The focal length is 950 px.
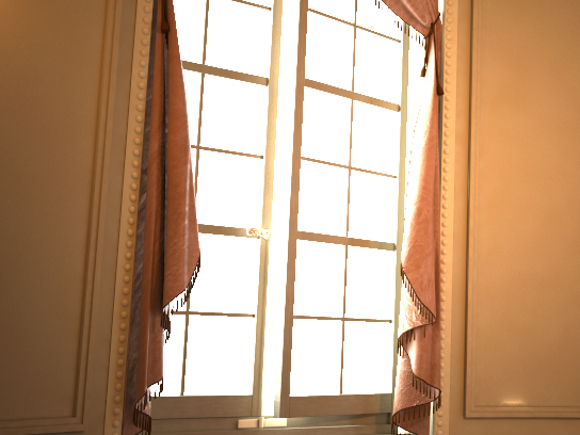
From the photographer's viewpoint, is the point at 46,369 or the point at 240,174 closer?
the point at 46,369

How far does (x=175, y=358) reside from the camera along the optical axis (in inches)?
141

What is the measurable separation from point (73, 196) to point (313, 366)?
1216 millimetres

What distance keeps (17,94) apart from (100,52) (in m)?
0.35

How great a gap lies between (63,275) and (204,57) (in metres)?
1.11

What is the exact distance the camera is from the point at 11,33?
117 inches

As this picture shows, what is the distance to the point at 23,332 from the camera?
2.98m

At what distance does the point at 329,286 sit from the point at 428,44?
112 centimetres

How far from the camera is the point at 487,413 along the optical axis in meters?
3.87

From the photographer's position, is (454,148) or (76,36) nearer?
(76,36)

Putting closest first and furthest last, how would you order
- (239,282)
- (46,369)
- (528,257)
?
(46,369)
(239,282)
(528,257)

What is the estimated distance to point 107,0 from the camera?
324cm

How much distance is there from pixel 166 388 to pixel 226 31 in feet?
4.59

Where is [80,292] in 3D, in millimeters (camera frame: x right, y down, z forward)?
(-658, 237, 3120)

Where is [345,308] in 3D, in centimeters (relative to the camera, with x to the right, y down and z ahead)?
(23, 38, 391)

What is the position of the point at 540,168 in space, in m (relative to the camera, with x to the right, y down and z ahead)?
(1.10, -0.21, 4.07)

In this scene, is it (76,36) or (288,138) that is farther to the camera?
(288,138)

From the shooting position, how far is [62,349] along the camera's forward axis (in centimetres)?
306

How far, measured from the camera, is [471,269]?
3.92 m

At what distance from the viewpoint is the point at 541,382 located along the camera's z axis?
3962 mm

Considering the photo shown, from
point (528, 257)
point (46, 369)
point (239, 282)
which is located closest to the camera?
point (46, 369)

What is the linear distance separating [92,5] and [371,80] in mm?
1341

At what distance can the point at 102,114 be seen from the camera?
319 centimetres
